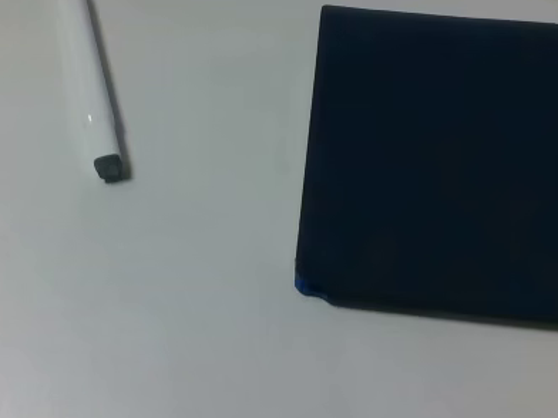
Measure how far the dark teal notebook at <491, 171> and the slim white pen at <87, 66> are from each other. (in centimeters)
20.0 cm.
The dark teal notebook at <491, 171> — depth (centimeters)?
40.1 cm.
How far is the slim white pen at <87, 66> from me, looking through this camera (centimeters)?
42.2 cm.
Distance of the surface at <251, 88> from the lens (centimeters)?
42.8 cm.
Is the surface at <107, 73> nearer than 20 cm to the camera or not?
No.
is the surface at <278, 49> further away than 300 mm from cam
Yes.
